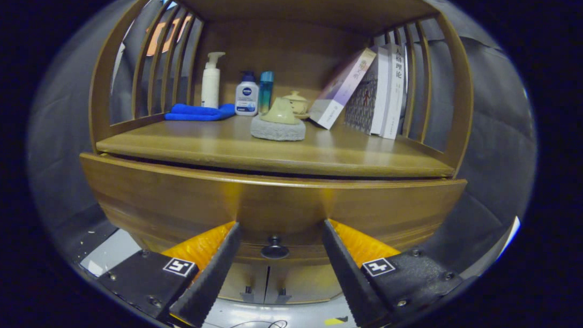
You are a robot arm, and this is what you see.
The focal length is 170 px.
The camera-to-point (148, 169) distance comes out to 0.11 m.
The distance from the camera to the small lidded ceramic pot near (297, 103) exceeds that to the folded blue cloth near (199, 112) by 0.07 m.
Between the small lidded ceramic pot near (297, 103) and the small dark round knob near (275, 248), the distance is 0.35 m.
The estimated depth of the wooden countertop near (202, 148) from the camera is 0.15 m.
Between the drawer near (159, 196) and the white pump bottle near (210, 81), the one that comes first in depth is the drawer.
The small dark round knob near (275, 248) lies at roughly 0.14 m from the camera.
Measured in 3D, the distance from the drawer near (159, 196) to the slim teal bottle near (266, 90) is 0.39 m.
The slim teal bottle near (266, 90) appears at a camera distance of 0.41 m.
